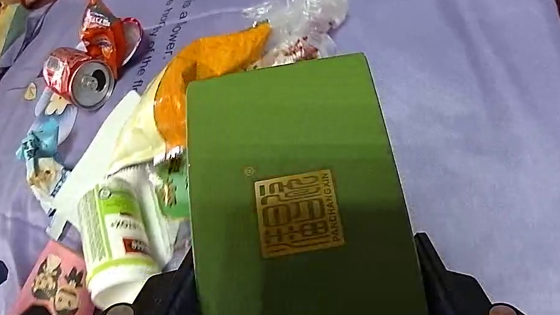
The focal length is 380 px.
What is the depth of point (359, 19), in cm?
29.6
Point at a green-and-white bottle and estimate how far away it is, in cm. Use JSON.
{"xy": [117, 230], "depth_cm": 22.3}
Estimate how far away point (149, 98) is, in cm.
22.4
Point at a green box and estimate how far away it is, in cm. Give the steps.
Location: (300, 218)
Edges: (193, 246), (406, 208)
Apparent size = √((406 − 193)² + (246 − 208)²) = 216 px
Actual size ≈ 5.9 cm
Depth = focal length × actual size / apparent size = 380 × 5.9 / 216 = 10.4 cm
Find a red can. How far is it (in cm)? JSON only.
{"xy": [80, 76], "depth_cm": 32.8}
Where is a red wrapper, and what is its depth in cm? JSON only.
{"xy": [104, 27], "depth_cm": 32.2}
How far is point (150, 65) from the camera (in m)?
0.361
